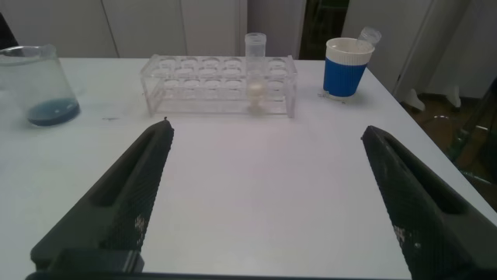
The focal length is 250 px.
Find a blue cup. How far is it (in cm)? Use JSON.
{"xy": [347, 55], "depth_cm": 39.8}
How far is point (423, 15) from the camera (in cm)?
128.4
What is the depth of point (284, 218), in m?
0.269
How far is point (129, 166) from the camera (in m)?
0.090
